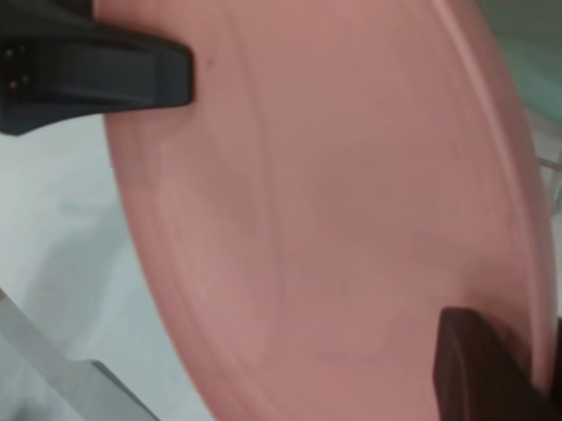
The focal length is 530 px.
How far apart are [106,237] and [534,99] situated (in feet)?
1.266

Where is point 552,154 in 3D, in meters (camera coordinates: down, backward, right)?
(-0.031, -0.282, 0.144)

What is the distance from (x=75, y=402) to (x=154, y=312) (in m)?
0.751

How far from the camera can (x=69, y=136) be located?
1.936 feet

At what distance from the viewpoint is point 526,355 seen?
4.52 inches

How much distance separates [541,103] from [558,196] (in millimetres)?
49

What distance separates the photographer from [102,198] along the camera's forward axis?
52.8 cm

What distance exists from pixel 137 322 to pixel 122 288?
0.039 m

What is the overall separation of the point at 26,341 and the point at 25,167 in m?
0.725

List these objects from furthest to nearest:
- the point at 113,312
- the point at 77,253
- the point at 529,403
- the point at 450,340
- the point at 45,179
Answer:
the point at 45,179, the point at 77,253, the point at 113,312, the point at 450,340, the point at 529,403

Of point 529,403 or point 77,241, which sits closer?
point 529,403

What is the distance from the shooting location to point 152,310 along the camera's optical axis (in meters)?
0.447

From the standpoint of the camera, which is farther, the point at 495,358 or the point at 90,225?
the point at 90,225

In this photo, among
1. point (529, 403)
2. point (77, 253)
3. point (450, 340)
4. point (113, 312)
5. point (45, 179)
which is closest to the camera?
point (529, 403)

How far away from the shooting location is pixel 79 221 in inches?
21.45

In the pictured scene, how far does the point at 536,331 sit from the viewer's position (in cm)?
11.1

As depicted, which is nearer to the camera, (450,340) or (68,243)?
(450,340)

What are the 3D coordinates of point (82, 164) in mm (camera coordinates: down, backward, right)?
(-53, -562, -202)

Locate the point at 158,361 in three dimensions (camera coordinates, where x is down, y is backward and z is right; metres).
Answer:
(0.118, -0.430, -0.095)

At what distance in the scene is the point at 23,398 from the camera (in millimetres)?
1174

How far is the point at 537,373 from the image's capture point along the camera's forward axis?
0.108 m

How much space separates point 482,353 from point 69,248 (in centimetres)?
50.7

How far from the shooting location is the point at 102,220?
20.49 inches
